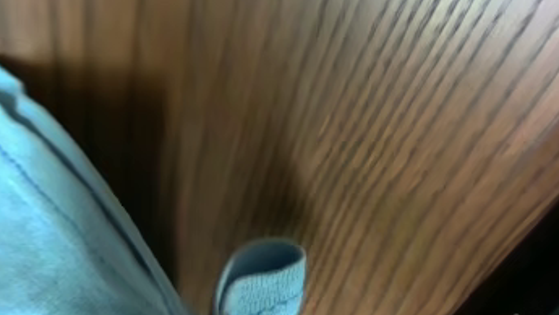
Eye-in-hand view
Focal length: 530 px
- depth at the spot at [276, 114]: 5.4 inches
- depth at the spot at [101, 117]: 5.1 inches
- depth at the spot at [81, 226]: 5.2 inches
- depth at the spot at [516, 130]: 6.1 inches
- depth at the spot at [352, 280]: 7.5 inches
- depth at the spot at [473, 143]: 6.1 inches
